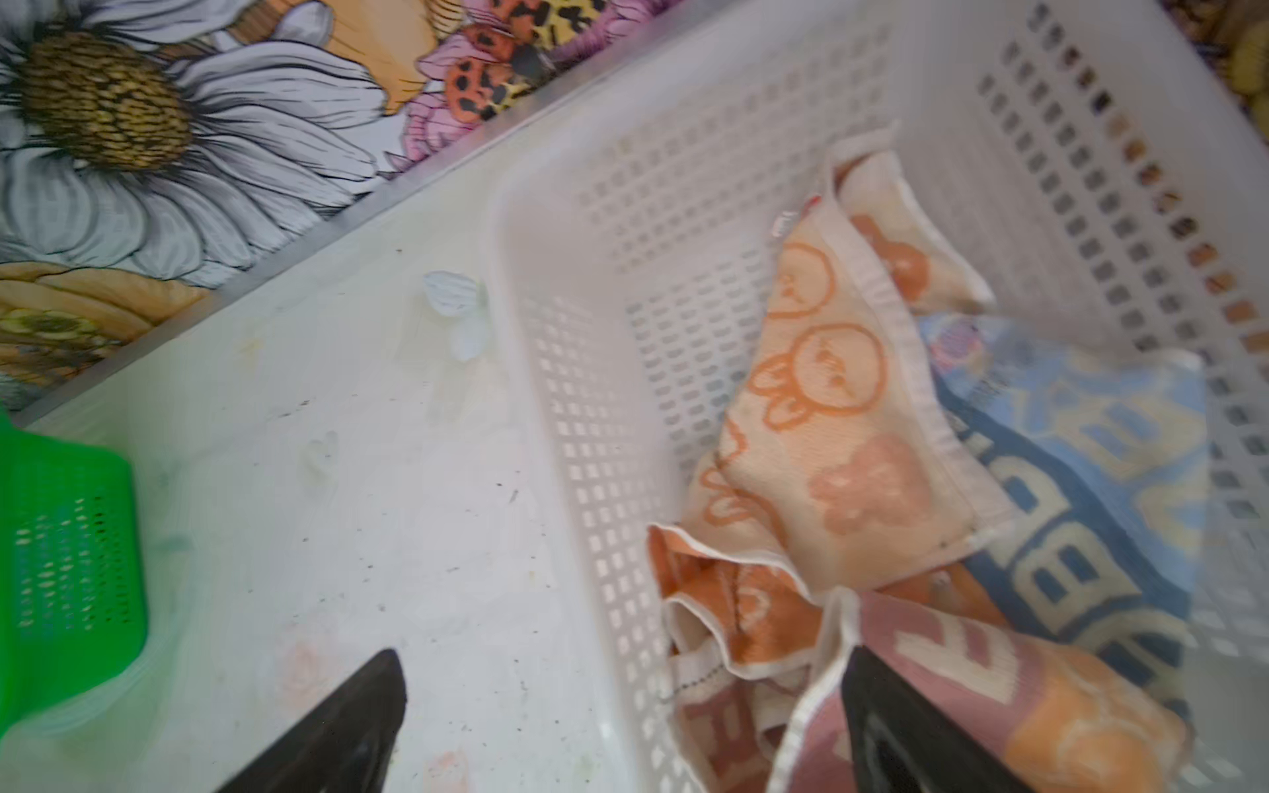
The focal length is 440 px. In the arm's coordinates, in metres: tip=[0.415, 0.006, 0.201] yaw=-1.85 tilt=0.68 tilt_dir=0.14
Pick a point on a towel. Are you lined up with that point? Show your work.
Towel: pixel (843, 497)
Going straight down, the gripper lands at: (705, 564)
Gap right in the picture ≈ 0.068 m
Gap up in the picture ≈ 0.033 m
Picture right, in the arm's axes = (cos(yaw), sin(yaw)) = (cos(-1.85), sin(-1.85)) = (-0.276, -0.961)
Picture up, in the arm's axes = (-sin(yaw), cos(yaw)) = (0.961, -0.276)
Move = gap right × picture right + gap up × picture up = 0.068 × (-0.276, -0.961) + 0.033 × (0.961, -0.276) = (0.013, -0.074) m
Target = tip + move = (0.415, 0.006) + (0.013, -0.074) = (0.428, -0.068) m
Length of the move = √(0.013² + (-0.074)²) = 0.075 m
Lined up (within 0.02 m)? 0.075 ≥ 0.02, so no
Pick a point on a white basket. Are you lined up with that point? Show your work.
White basket: pixel (632, 249)
Going straight down, the gripper lands at: (705, 564)
Gap right in the picture ≈ -0.041 m
Gap up in the picture ≈ 0.175 m
Picture right, in the arm's axes = (cos(yaw), sin(yaw)) = (cos(-1.85), sin(-1.85)) = (-0.276, -0.961)
Picture up, in the arm's axes = (-sin(yaw), cos(yaw)) = (0.961, -0.276)
Move = gap right × picture right + gap up × picture up = -0.041 × (-0.276, -0.961) + 0.175 × (0.961, -0.276) = (0.179, -0.009) m
Target = tip + move = (0.415, 0.006) + (0.179, -0.009) = (0.594, -0.003) m
Length of the move = √(0.179² + (-0.009)²) = 0.179 m
Lined up (within 0.02 m)? 0.179 ≥ 0.02, so no
